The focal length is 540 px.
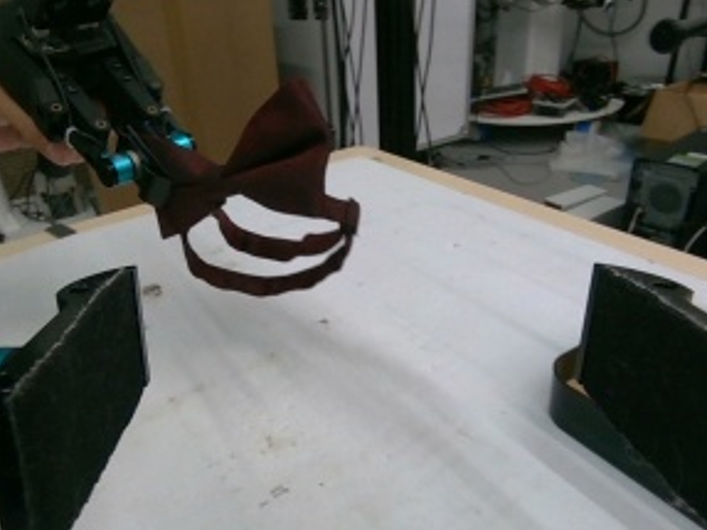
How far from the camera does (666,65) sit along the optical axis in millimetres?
2978

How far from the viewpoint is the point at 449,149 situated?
2.815 metres

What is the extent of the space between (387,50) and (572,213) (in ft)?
2.504

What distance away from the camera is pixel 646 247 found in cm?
47.7

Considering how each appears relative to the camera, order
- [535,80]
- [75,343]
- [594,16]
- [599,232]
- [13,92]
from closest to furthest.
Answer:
[75,343] < [13,92] < [599,232] < [535,80] < [594,16]

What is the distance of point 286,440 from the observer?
28.7 cm

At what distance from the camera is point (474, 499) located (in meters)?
0.252

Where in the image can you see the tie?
[277,151]

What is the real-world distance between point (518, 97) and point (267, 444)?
2.921 meters

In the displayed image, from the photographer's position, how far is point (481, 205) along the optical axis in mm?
554

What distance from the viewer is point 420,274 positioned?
1.434 ft

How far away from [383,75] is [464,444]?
51.37 inches

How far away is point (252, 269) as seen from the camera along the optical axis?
456 millimetres

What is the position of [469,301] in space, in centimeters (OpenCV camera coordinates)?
(8.3, 2.7, 39.7)

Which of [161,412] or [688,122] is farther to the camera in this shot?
[688,122]

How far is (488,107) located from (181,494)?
2910 mm

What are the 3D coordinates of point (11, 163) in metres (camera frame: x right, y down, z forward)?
(-1.515, -0.449, 2.237)

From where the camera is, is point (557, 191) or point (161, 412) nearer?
point (161, 412)
